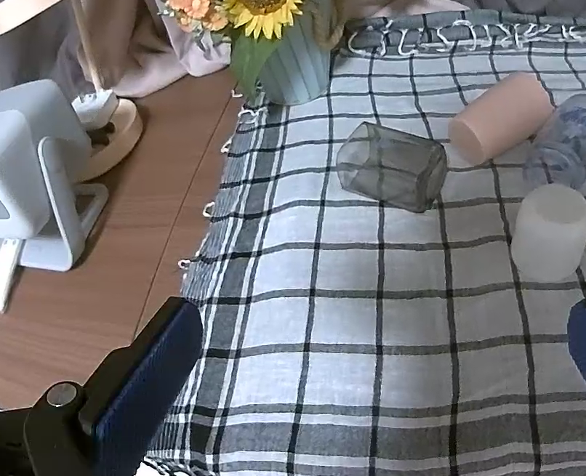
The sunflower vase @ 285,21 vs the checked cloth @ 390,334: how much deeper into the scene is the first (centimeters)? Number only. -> 6.9
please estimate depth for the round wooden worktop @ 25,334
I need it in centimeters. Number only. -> 44.9
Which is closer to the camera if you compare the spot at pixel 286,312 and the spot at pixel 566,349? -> spot at pixel 566,349
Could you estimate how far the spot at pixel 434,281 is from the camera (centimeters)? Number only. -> 37.6
